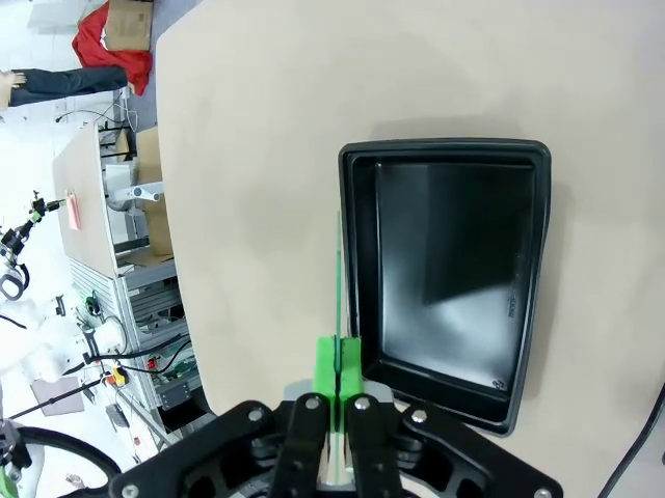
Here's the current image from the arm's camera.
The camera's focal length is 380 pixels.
[INFO] the point at [173, 304] range from camera: 78.5 inches
[INFO] distance camera to the point at [170, 280]: 78.0 inches
[INFO] the point at [569, 50] distance from lens: 6.3 inches
[INFO] nearer to lens (the point at [429, 447] / the point at [55, 30]): the point at [429, 447]
[INFO] the point at [349, 70] depth value: 10.2 inches
[INFO] camera-to-point at [251, 158] distance: 13.8 inches
[INFO] straight-line distance the point at [569, 50] to the point at [251, 158]: 11.4 inches
[INFO] the point at [173, 304] / the point at [349, 70] distance: 79.2 inches
